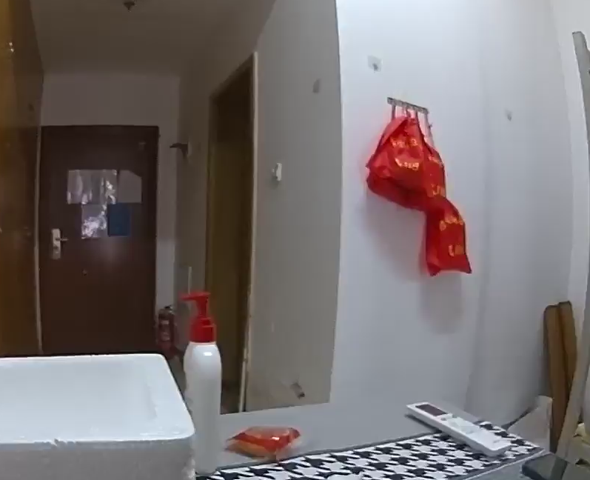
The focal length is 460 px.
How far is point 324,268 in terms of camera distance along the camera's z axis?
66.14 inches

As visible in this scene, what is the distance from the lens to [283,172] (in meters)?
2.015

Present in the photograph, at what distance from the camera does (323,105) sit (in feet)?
5.620

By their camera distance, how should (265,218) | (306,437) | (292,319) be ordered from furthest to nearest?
(265,218), (292,319), (306,437)

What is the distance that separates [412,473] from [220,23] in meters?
3.091

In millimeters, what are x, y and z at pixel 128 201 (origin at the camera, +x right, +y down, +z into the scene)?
(-1409, -378, 3767)

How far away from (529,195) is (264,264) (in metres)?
1.388

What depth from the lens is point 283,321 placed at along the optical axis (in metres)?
1.949

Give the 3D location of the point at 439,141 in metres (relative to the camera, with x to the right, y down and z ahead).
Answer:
(0.598, -0.426, 1.801)

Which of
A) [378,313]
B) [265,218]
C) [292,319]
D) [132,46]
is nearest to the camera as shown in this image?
[378,313]

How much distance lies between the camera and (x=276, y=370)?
1987 mm

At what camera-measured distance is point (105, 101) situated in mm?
3693

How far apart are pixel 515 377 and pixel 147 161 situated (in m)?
3.277

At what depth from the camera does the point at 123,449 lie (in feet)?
0.598

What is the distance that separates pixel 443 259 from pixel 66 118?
330.2cm

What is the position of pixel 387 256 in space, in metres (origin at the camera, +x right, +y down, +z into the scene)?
(0.342, 0.051, 1.671)

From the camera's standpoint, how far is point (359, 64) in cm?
163.8

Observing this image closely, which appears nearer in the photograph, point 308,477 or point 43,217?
point 308,477

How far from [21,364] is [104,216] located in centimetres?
366.1

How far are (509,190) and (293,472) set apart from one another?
1.931 meters

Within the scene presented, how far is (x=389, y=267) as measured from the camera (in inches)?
65.99

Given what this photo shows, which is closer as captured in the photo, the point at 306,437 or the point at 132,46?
the point at 306,437

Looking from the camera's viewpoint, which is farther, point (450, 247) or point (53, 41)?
point (53, 41)
